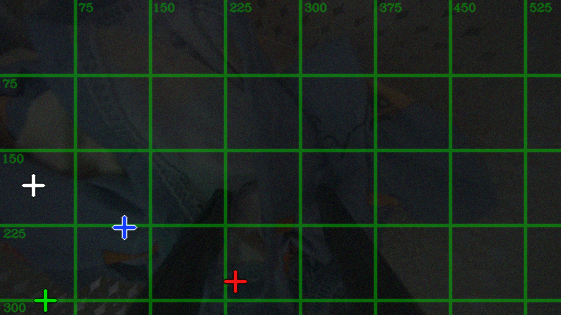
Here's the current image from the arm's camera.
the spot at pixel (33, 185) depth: 8.4 cm
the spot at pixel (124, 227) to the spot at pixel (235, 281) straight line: 5.4 cm
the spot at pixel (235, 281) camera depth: 9.4 cm
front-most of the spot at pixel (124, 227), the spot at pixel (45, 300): the spot at pixel (124, 227)
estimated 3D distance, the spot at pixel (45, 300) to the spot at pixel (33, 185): 10.5 cm
